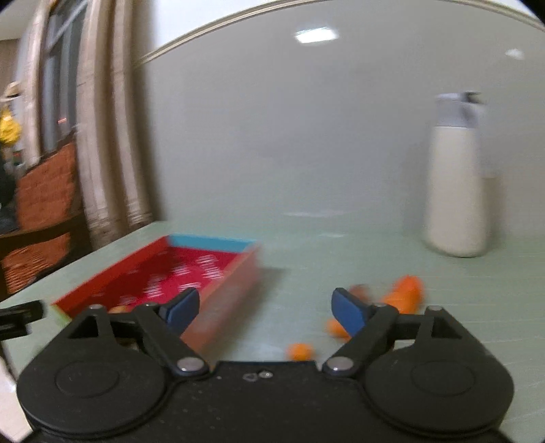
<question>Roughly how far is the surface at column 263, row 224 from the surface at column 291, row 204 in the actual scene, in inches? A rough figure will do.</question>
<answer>approximately 4 in</answer>
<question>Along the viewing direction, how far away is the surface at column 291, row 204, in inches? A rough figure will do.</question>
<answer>approximately 23 in</answer>
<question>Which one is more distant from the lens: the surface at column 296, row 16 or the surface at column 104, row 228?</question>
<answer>the surface at column 104, row 228</answer>
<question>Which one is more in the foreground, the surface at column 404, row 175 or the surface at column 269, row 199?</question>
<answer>the surface at column 404, row 175</answer>
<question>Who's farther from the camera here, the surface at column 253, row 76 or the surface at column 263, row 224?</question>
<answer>the surface at column 263, row 224</answer>
